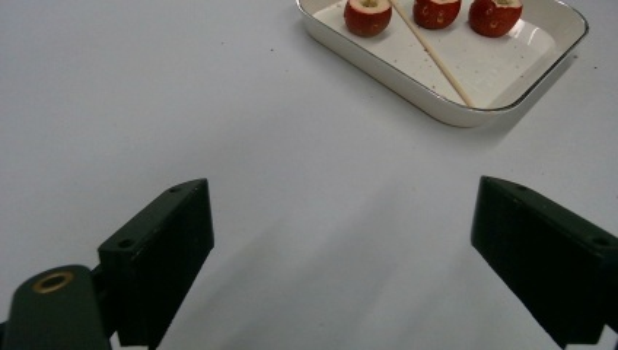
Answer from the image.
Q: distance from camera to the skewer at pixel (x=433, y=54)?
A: 7.9 in
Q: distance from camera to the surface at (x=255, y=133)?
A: 6.3 in
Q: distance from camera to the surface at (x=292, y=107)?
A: 6.8 in
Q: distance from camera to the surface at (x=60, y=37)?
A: 7.8 in
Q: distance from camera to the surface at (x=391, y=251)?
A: 5.1 in
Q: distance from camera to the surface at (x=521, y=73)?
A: 7.7 in
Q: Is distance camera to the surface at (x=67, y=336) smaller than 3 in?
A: yes
